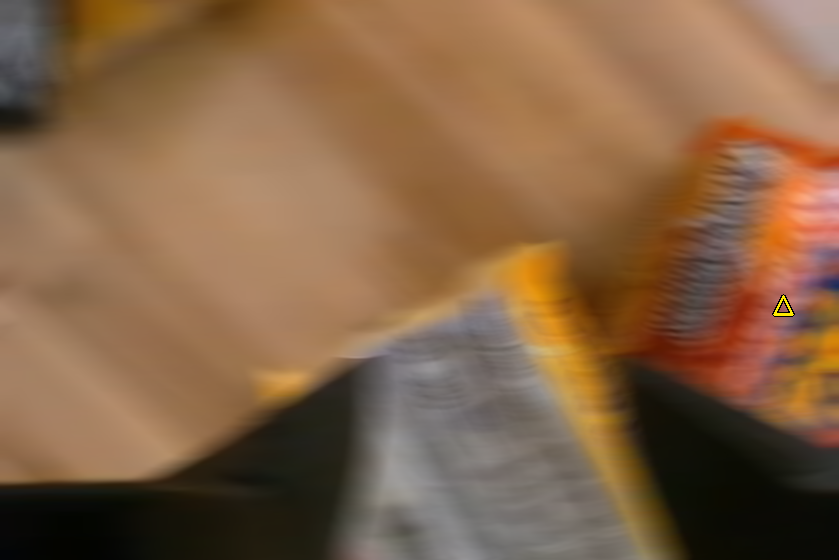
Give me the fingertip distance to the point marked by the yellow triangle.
10.9 cm.

